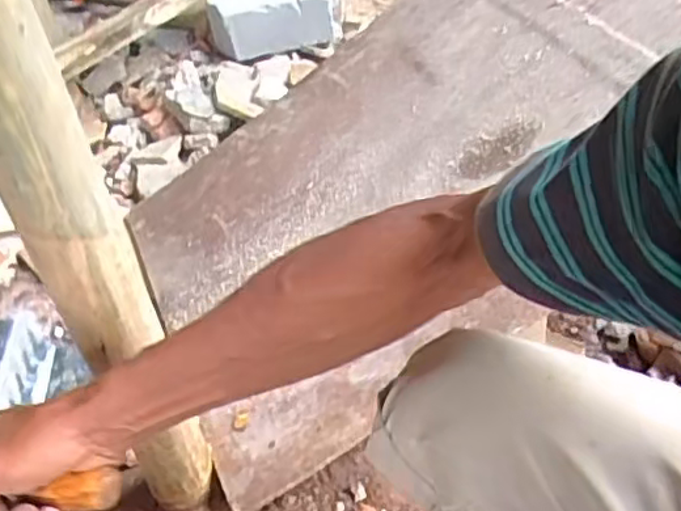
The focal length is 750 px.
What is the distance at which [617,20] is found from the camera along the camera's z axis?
0.814 m

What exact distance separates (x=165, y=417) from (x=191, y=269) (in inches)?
19.45

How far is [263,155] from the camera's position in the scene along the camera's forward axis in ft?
3.271

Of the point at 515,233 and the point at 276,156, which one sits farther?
the point at 276,156

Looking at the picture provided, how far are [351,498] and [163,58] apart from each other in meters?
1.007

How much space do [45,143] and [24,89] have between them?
38mm

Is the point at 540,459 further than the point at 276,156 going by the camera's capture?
No

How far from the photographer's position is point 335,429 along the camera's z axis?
728 mm

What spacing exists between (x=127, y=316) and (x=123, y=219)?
1.699 feet

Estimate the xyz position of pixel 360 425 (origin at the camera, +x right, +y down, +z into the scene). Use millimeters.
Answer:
(18, 161, 719)

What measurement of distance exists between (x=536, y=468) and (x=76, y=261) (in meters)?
0.325

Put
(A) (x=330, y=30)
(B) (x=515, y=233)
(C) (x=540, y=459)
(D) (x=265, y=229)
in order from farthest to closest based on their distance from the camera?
1. (A) (x=330, y=30)
2. (D) (x=265, y=229)
3. (C) (x=540, y=459)
4. (B) (x=515, y=233)

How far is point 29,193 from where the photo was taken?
46.9 cm

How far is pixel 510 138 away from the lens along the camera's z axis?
32.04 inches

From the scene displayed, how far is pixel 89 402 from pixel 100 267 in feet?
0.397

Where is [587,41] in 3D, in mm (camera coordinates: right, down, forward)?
(264, -230, 818)

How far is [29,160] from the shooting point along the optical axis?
45.8 cm

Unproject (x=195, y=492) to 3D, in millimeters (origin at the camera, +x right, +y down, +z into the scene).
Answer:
(-145, 235, 744)

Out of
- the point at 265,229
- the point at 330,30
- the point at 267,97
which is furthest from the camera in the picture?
the point at 330,30

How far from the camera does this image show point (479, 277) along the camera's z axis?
0.447m

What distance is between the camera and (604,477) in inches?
16.33

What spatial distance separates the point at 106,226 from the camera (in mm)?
521

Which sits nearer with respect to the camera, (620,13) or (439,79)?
(620,13)
